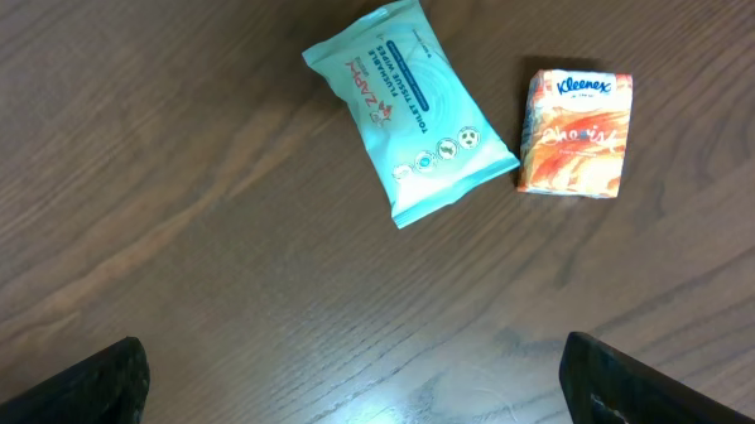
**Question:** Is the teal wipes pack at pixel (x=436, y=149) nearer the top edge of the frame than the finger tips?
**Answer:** Yes.

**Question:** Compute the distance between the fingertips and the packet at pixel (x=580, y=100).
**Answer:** 22.6 cm.

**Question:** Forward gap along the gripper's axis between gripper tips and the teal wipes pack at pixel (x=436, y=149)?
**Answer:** 17.6 cm.

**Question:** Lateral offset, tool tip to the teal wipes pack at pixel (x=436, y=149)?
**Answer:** Right: 5.3 cm.

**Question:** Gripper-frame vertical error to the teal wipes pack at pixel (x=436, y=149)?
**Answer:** Up: 0.8 cm.

